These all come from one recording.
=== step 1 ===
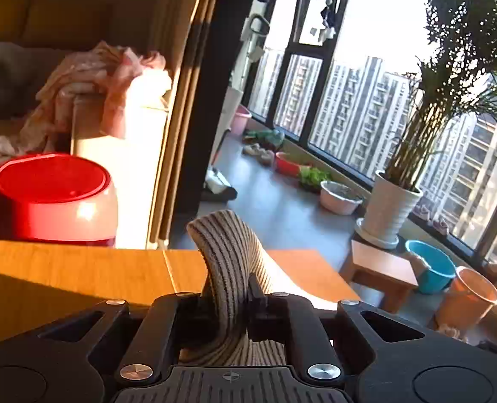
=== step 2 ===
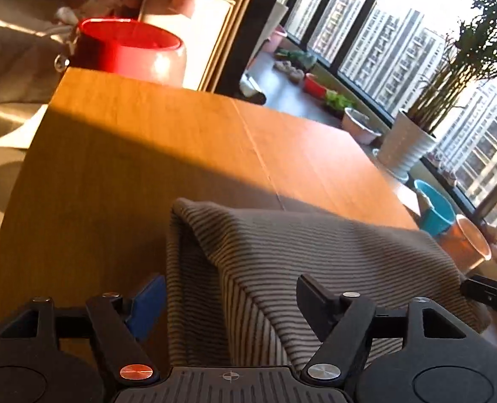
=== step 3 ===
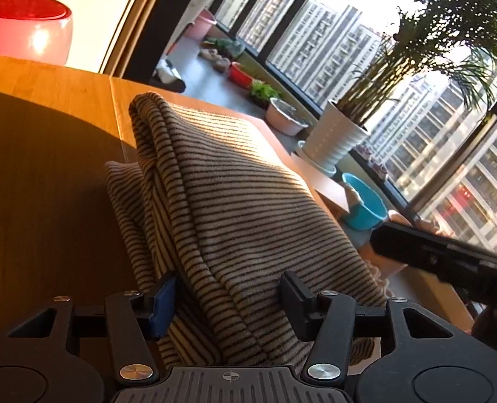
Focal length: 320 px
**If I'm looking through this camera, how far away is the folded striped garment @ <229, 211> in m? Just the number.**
0.16

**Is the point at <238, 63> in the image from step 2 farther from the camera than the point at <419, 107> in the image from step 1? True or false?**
False.

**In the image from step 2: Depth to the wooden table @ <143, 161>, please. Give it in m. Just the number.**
0.31

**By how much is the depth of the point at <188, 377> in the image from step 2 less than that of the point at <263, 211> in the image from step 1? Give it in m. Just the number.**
1.91

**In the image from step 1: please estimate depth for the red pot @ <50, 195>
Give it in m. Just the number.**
0.42

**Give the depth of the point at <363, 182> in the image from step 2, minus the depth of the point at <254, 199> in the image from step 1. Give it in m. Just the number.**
-1.61

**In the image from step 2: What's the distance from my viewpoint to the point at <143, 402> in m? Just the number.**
0.05

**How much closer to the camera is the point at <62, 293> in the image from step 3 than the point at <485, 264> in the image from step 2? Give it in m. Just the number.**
1.25

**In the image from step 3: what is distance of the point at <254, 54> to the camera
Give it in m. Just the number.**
2.93

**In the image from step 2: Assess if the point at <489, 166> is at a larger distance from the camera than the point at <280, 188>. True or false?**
True.

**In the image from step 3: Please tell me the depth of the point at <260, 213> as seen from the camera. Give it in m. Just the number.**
0.17

